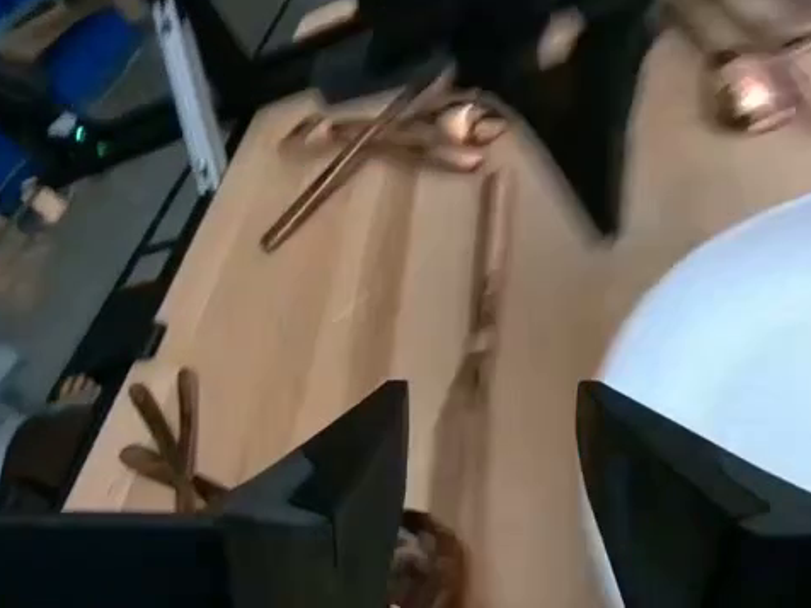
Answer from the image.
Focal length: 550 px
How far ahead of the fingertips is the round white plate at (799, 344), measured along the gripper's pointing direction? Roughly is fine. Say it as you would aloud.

sixty-six millimetres

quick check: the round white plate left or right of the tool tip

right

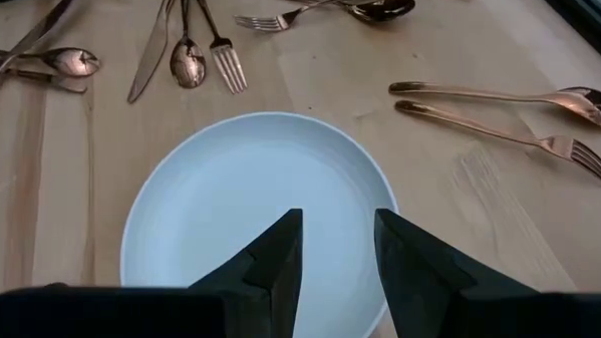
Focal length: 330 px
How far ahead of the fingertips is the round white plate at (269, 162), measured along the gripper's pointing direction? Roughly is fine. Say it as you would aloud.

one hundred fifty-nine millimetres

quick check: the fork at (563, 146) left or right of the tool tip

right

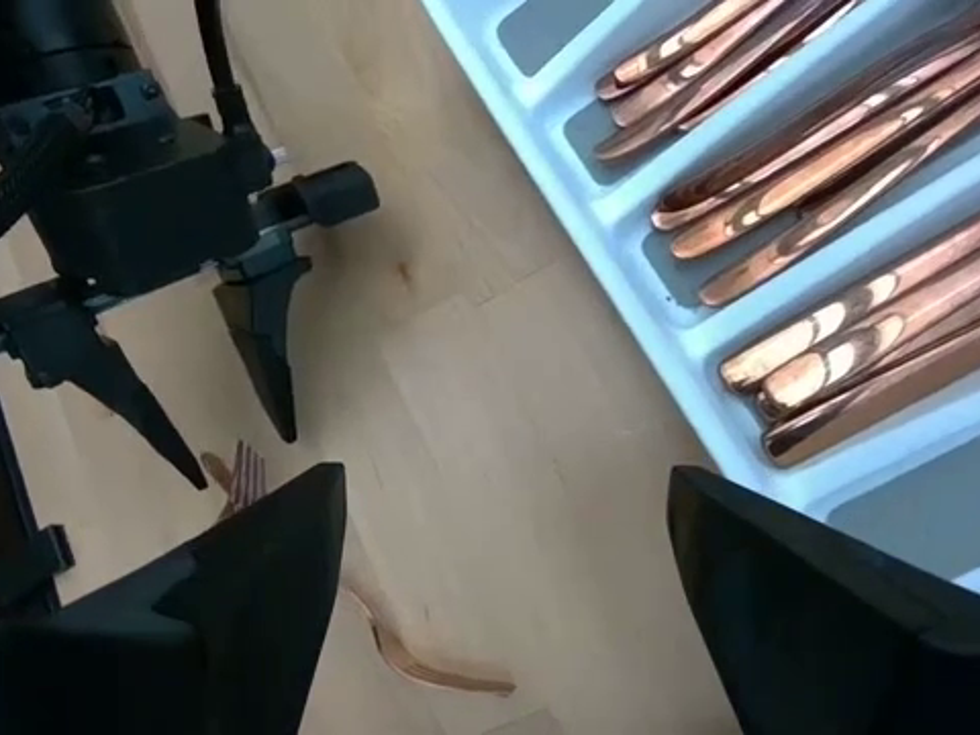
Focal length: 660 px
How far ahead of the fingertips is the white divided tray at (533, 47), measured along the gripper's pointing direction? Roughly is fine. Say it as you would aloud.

two hundred nine millimetres

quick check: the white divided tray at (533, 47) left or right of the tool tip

right

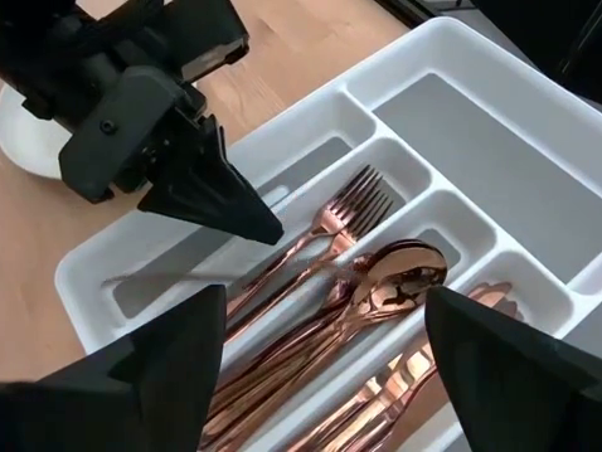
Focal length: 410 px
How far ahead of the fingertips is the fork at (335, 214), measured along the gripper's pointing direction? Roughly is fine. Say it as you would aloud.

two hundred five millimetres

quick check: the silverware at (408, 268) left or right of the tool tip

right

